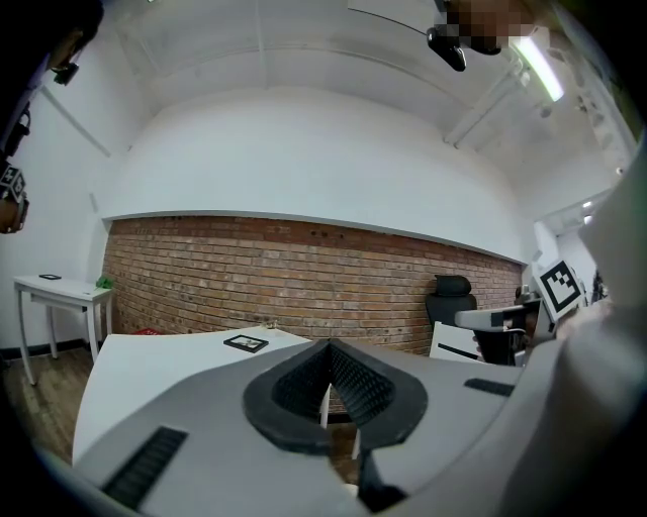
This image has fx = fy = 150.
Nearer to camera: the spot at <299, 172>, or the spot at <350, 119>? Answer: spot at <299, 172>
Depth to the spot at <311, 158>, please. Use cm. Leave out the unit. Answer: 95.1
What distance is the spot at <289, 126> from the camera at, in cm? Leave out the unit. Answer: 98.3
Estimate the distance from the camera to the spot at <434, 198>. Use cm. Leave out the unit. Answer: 103.8
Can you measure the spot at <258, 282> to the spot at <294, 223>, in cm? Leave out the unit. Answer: 45.7
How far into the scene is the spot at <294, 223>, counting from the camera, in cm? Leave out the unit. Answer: 101.1
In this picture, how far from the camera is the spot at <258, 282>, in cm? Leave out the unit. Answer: 91.9
